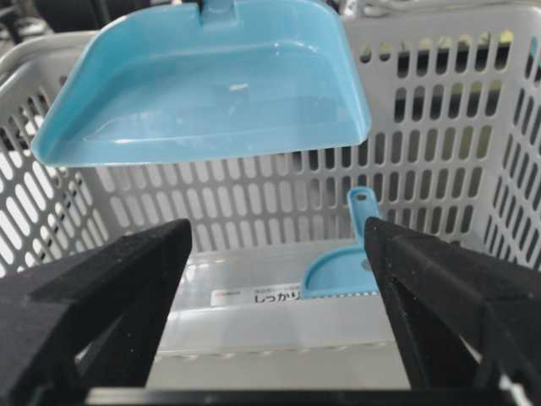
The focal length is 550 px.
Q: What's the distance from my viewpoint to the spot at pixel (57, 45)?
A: 41.5 centimeters.
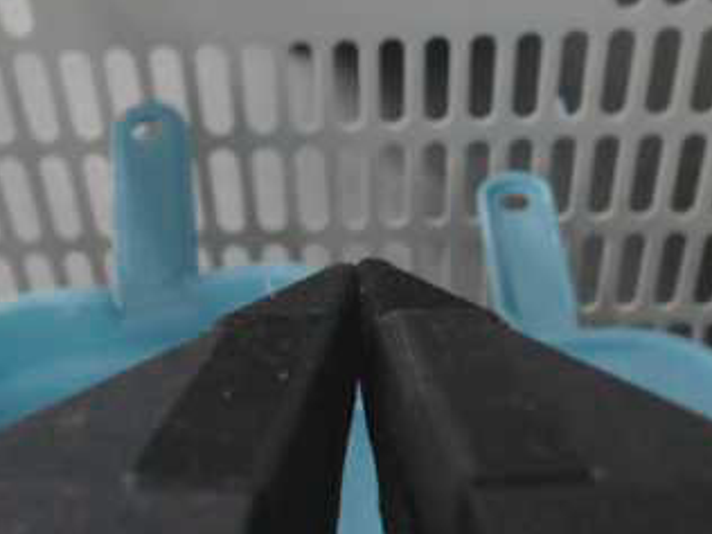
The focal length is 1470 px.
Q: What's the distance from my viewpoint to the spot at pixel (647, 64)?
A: 45.4 centimeters.
